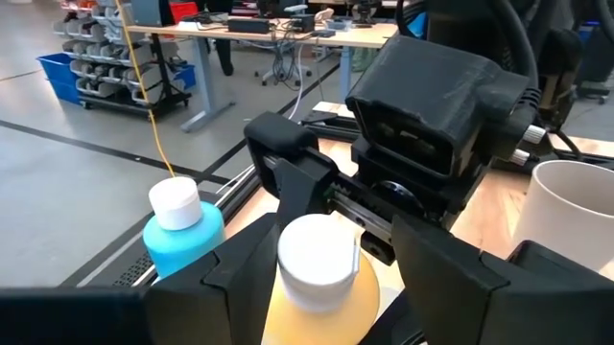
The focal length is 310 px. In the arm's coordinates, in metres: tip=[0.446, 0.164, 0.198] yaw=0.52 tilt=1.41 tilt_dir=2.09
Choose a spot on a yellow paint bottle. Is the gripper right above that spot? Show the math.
Yellow paint bottle: pixel (317, 288)
Spot straight below the gripper: (338, 229)
Gap right in the picture ≈ -0.008 m
Gap up in the picture ≈ -0.020 m
Picture right, in the arm's axes = (cos(yaw), sin(yaw)) = (cos(0.52), sin(0.52)) = (0.868, 0.497)
Picture up, in the arm's axes = (-sin(yaw), cos(yaw)) = (-0.497, 0.868)
Move = gap right · picture right + gap up · picture up = -0.008 · (0.868, 0.497) + (-0.020) · (-0.497, 0.868) = (0.003, -0.021) m
Goal = tip + move = (0.446, 0.164) + (0.003, -0.021) = (0.449, 0.143) m
Distance to move = √(0.003² + (-0.021)²) = 0.021 m
Lined up (within 0.02 m)? 0.021 ≥ 0.02, so no
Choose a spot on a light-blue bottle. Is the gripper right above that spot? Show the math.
Light-blue bottle: pixel (183, 230)
Spot straight below the gripper: (338, 229)
Gap right in the picture ≈ -0.089 m
Gap up in the picture ≈ 0.065 m
Picture right, in the arm's axes = (cos(yaw), sin(yaw)) = (cos(0.52), sin(0.52)) = (0.868, 0.497)
Picture up, in the arm's axes = (-sin(yaw), cos(yaw)) = (-0.497, 0.868)
Move = gap right · picture right + gap up · picture up = -0.089 · (0.868, 0.497) + 0.065 · (-0.497, 0.868) = (-0.110, 0.012) m
Goal = tip + move = (0.446, 0.164) + (-0.110, 0.012) = (0.336, 0.176) m
Distance to move = √((-0.110)² + 0.012²) = 0.111 m
Lined up (within 0.02 m)? 0.111 ≥ 0.02, so no
